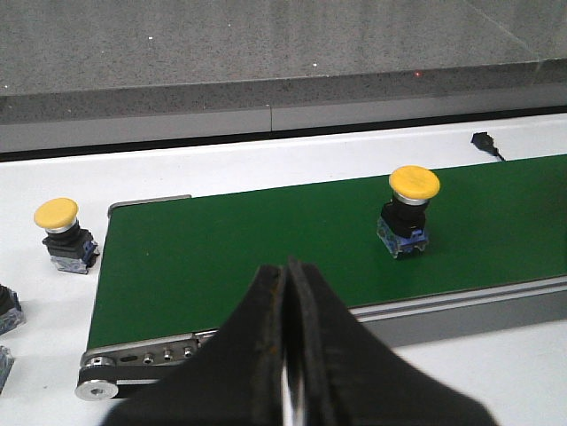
> Which is closer to where the photo was taken from, the surface at x=222, y=213 or the surface at x=458, y=163? Answer in a sentence.
Of the surface at x=222, y=213 and the surface at x=458, y=163, the camera is closer to the surface at x=222, y=213.
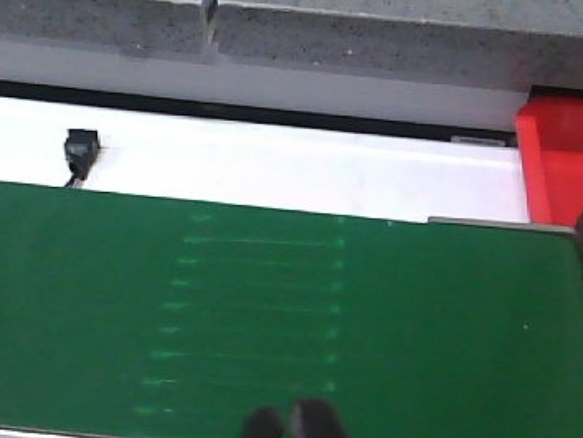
> Which is closer to where the photo was taken from, the surface at x=577, y=141 or the surface at x=570, y=395? Answer in a sentence.
Of the surface at x=577, y=141 and the surface at x=570, y=395, the camera is closer to the surface at x=570, y=395.
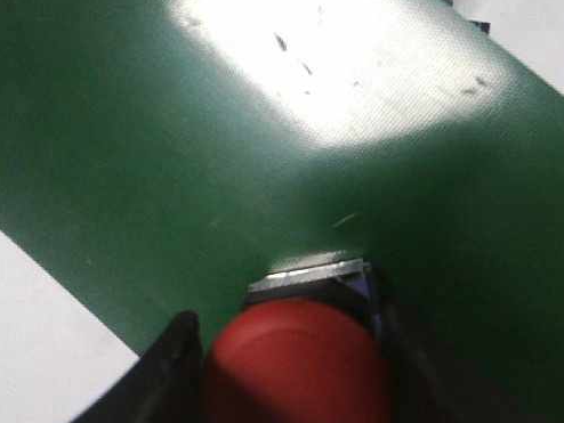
> Which is closer to where the photo was taken from, the surface at x=134, y=325 or the surface at x=450, y=374? Answer in a sentence.
Of the surface at x=134, y=325 and the surface at x=450, y=374, the camera is closer to the surface at x=450, y=374.
